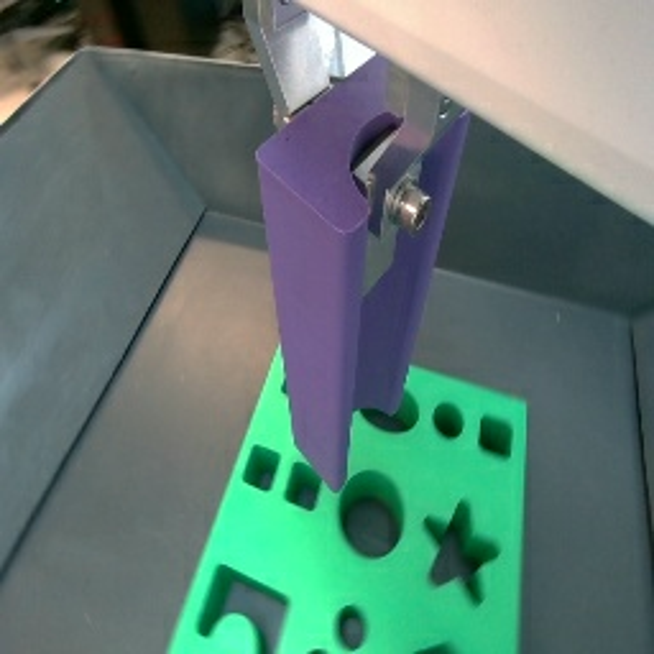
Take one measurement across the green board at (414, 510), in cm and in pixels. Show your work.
Actual span ≈ 23.5 cm
Edge pixels: (222, 504), (521, 514)
Span in the image = √((521 - 222)² + (514 - 504)²) = 299 px
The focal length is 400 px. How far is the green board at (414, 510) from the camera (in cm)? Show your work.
Distance from the camera = focal length · actual span / span in the image = 400 · 23.5 / 299 = 31.4 cm
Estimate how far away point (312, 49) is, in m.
0.117
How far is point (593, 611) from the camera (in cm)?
31.4
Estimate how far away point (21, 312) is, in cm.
40.0
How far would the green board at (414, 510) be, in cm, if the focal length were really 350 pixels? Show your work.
Distance from the camera = focal length · actual span / span in the image = 350 · 23.5 / 299 = 27.5 cm
